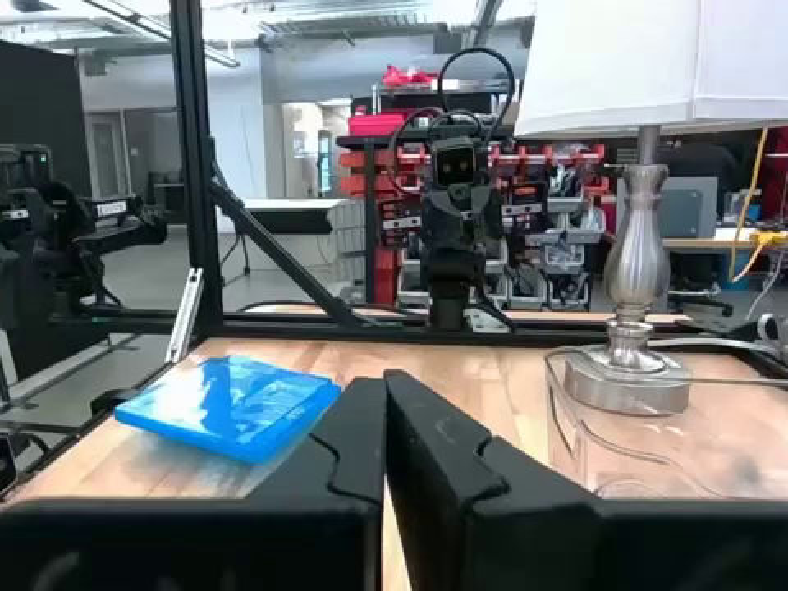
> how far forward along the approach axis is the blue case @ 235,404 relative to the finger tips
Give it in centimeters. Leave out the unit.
34.1
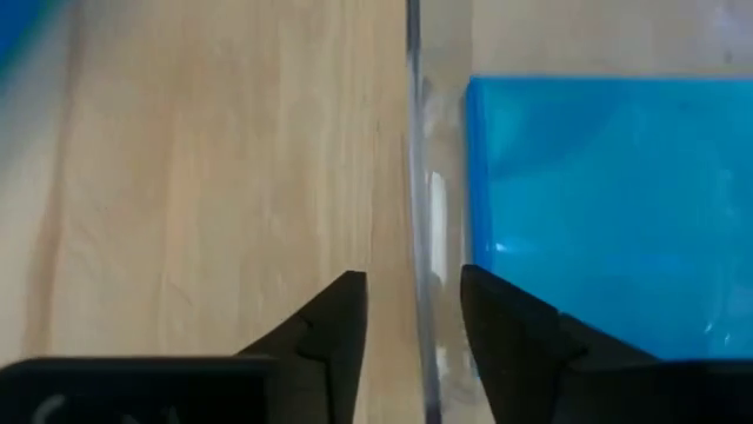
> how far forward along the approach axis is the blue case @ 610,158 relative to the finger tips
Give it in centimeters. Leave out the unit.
7.6
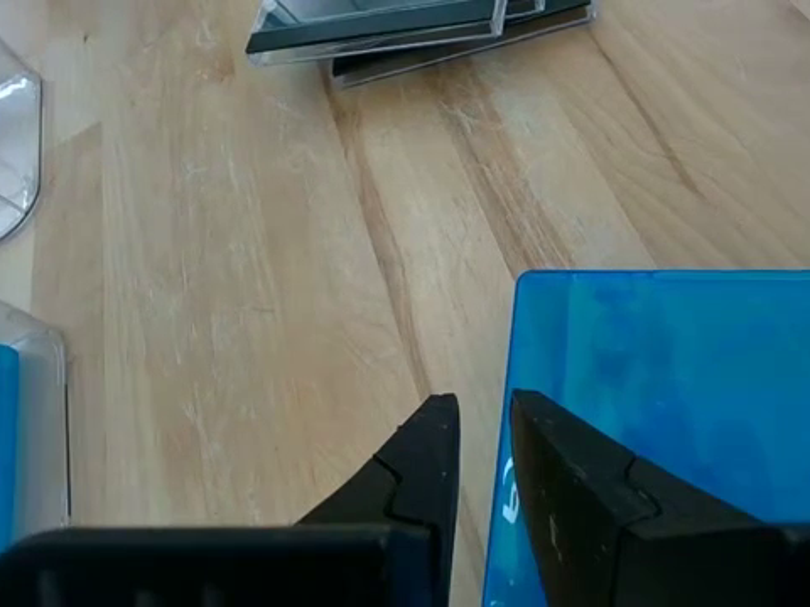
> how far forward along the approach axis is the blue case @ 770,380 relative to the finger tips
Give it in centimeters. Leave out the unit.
2.7
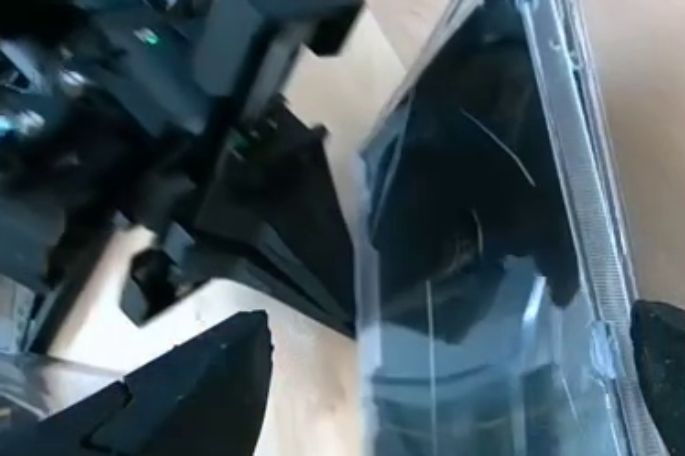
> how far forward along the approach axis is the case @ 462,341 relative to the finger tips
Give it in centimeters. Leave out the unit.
5.5
